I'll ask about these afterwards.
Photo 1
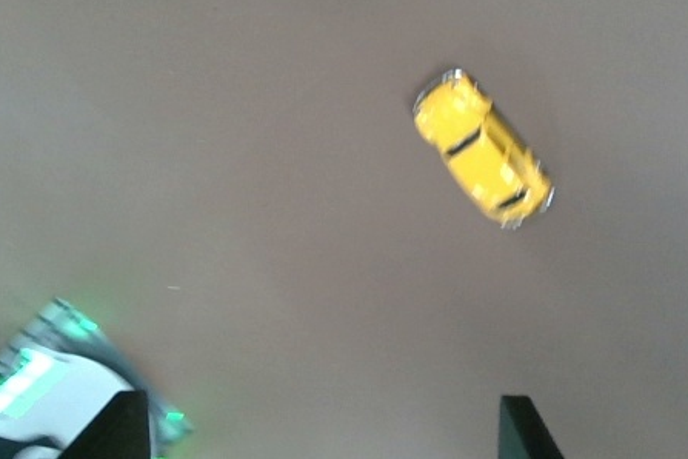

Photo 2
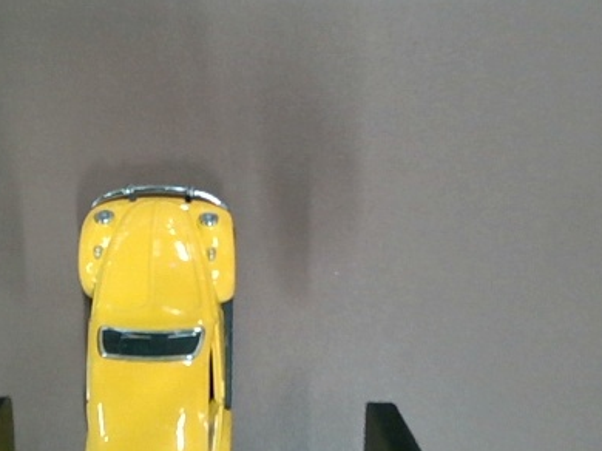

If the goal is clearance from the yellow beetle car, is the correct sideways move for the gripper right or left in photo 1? left
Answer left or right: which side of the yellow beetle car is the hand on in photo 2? right
